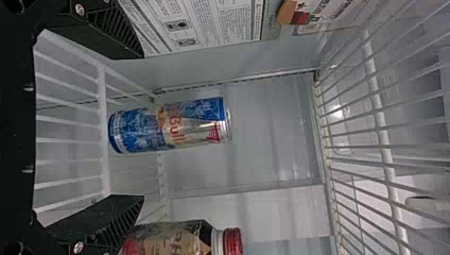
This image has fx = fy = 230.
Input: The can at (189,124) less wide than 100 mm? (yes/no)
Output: yes
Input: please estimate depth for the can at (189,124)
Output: 24.2 cm
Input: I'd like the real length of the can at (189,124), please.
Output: 13.0 cm
